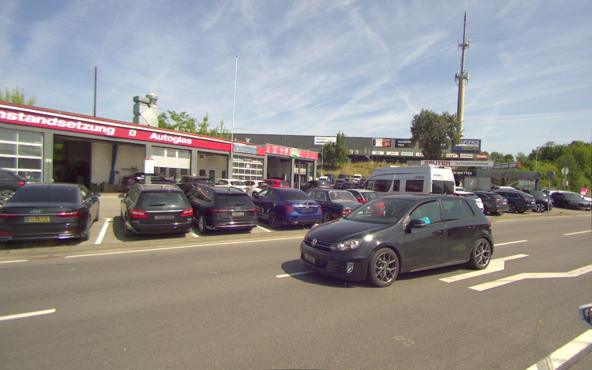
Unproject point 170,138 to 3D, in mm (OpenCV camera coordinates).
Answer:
(-9650, -3548, 23022)

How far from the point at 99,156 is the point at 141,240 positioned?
21.1 meters

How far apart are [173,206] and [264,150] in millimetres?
23028

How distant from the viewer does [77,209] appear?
302 inches

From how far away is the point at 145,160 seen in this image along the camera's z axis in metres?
21.5

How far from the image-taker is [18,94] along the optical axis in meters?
31.6

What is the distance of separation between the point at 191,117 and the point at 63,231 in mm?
41168

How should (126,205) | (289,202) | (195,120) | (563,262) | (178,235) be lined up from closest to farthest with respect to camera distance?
(563,262)
(126,205)
(178,235)
(289,202)
(195,120)

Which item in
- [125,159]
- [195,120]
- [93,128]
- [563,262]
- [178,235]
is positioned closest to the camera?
[563,262]

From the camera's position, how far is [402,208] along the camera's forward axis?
6.42 m

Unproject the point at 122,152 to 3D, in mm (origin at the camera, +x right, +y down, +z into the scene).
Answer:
(-15031, -2851, 26029)

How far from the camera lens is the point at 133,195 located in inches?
333

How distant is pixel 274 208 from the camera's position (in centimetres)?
1099

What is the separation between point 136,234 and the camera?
902 cm

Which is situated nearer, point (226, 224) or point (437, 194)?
point (226, 224)

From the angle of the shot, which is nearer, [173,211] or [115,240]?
[115,240]

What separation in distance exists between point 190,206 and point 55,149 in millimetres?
32363

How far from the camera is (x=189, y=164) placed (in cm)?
2460

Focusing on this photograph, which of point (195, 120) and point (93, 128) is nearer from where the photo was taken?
point (93, 128)

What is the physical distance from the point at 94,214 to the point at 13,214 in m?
3.81

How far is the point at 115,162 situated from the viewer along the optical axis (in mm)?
25583

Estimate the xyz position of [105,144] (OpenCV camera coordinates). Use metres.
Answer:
(-15.82, -3.38, 24.93)

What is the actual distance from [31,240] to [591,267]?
12.8 m
